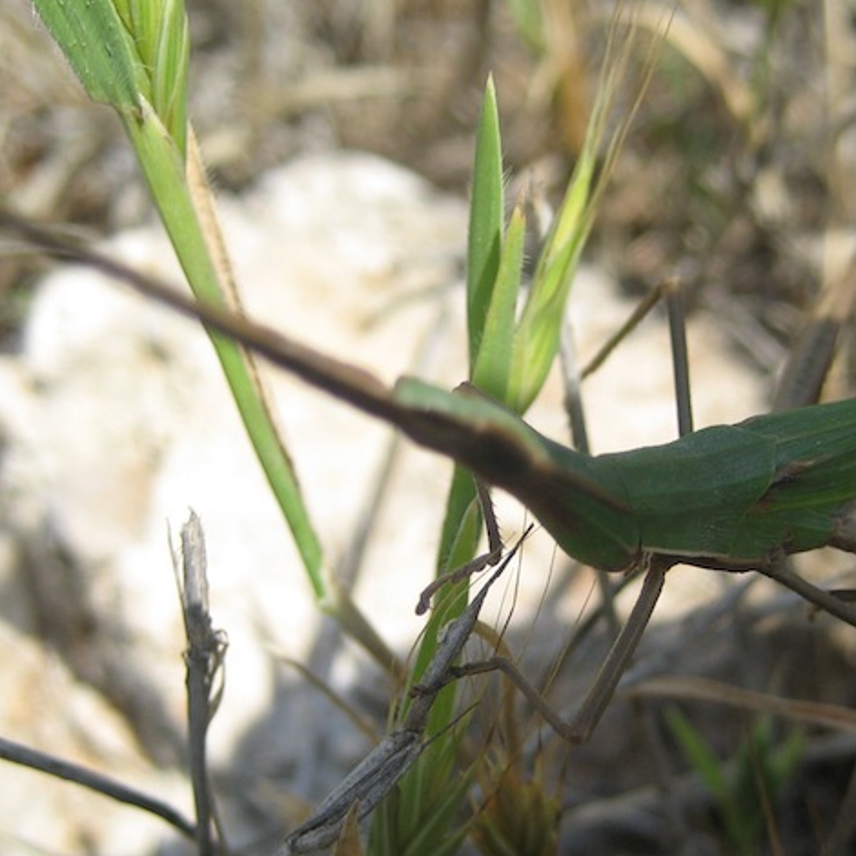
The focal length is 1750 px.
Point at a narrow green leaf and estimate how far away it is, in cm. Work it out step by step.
Location: (483, 223)
Edge pixels: (472, 368), (494, 81)
Apparent size = sqrt((494 - 472)^2 + (368 - 81)^2) = 288 px
Real size ≈ 1.9 cm
Depth = focal length * real size / apparent size = 1750 * 1.9 / 288 = 11.5 cm
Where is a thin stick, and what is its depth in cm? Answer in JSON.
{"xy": [310, 831], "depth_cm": 10.8}
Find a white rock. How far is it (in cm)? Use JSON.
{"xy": [186, 447], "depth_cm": 17.2}
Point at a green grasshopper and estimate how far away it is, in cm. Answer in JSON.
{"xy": [778, 467], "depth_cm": 12.8}
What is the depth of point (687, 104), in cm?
21.2
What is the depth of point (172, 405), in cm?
17.6
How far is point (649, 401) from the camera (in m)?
0.18
